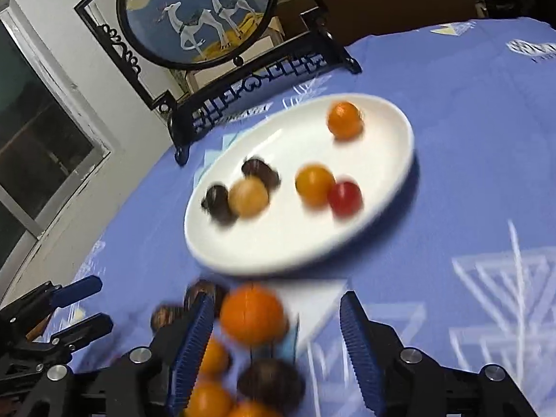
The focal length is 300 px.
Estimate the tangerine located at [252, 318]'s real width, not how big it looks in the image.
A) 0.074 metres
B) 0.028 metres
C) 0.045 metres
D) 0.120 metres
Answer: C) 0.045 metres
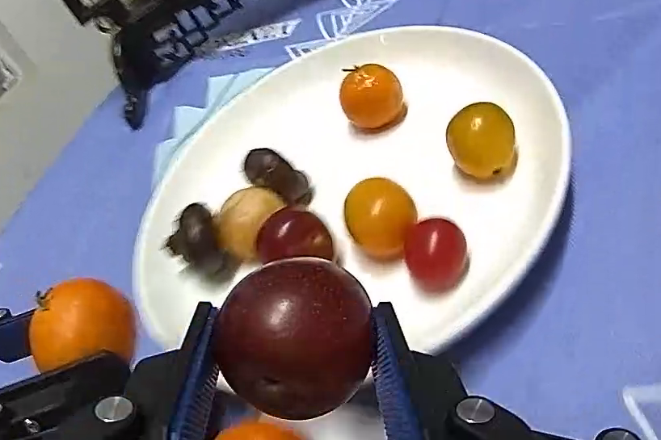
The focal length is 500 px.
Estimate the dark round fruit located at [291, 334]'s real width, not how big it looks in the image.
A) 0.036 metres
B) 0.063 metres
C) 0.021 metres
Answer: A) 0.036 metres
